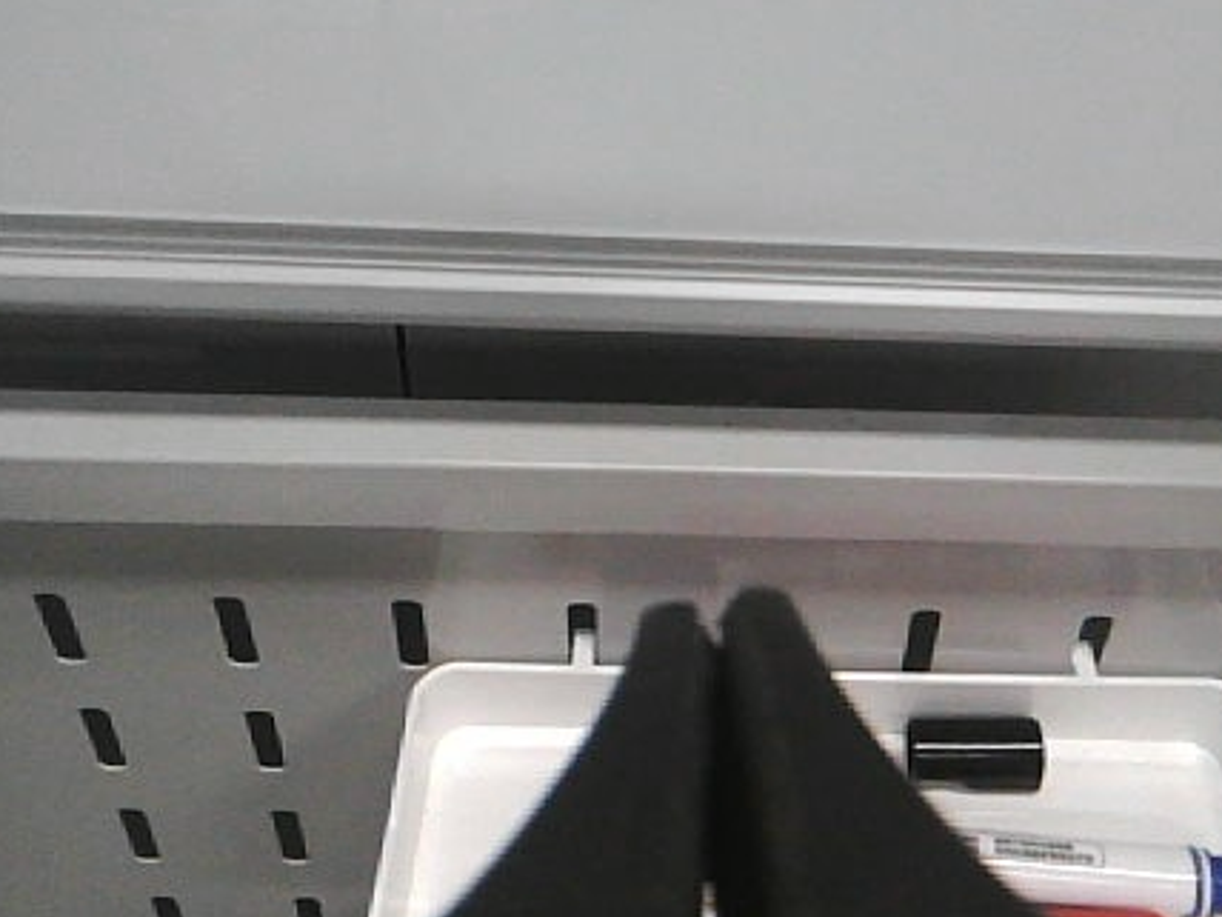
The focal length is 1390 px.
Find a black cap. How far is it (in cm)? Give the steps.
Location: (975, 752)
Edges: (906, 754), (1043, 754)
Apparent span = 1043 - 906 = 137 px
True span ≈ 3.2 cm
Depth = focal length × true span / apparent span = 1390 × 3.2 / 137 = 32.5 cm
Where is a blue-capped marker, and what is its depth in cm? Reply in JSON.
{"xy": [1103, 858], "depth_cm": 30.8}
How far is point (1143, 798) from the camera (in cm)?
32.4
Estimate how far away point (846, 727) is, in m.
0.090
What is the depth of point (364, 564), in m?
0.306
